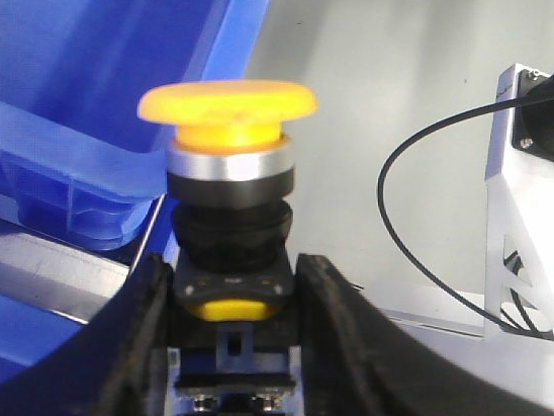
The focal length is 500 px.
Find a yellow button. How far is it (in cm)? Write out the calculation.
Position in the image: (220, 117)
Opposite edges: (149, 121), (312, 112)
Size in the image = sqrt((312 - 149)^2 + (121 - 112)^2) = 163 px
True size: about 3.4 cm
Depth = focal length * true size / size in the image = 500 * 3.4 / 163 = 10.4 cm
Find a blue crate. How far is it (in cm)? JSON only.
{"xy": [35, 53], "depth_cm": 33.6}
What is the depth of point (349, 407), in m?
0.06
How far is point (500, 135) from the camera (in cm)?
43.6
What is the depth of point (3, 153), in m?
0.15
